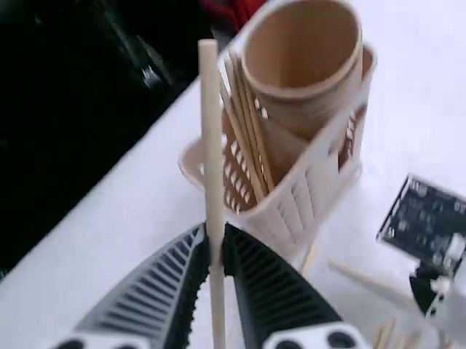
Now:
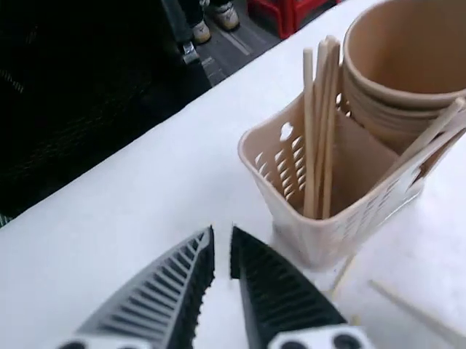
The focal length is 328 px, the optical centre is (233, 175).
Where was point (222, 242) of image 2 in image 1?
hidden
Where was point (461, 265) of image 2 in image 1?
hidden
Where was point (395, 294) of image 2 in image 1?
[352, 268]
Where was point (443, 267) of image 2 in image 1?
hidden
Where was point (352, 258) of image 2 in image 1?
[311, 244]
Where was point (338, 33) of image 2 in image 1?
hidden
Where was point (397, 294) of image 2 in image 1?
[354, 268]
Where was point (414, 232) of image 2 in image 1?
[360, 210]
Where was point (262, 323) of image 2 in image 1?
on the gripper
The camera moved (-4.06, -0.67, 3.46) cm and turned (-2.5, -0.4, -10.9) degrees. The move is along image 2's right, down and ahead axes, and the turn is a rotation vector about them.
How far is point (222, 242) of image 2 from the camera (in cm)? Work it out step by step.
In image 1: hidden, so can't triangulate
Estimated depth: about 33.7 cm
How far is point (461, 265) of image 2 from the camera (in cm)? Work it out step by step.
In image 1: hidden, so can't triangulate
Estimated depth: about 28.1 cm
